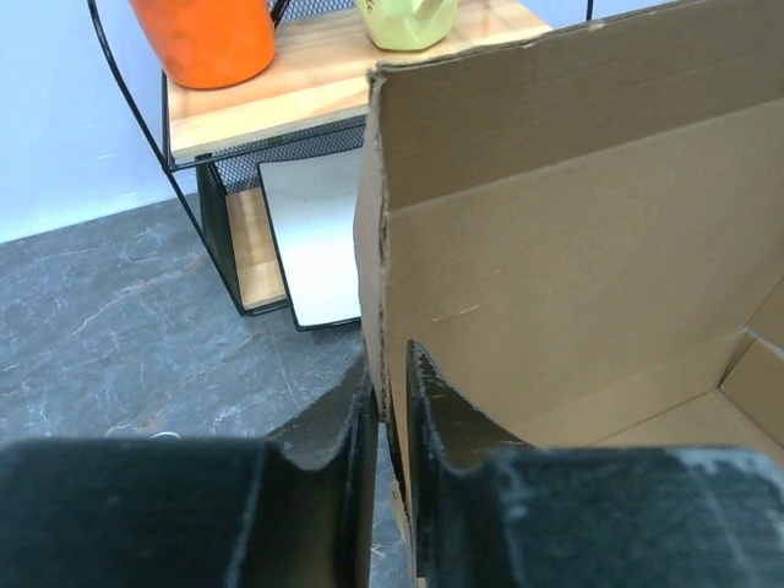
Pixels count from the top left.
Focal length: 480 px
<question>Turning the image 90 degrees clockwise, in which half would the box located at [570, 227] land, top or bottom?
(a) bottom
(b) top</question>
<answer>(a) bottom</answer>
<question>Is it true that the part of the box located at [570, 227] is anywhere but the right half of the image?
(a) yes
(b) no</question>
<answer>(b) no</answer>
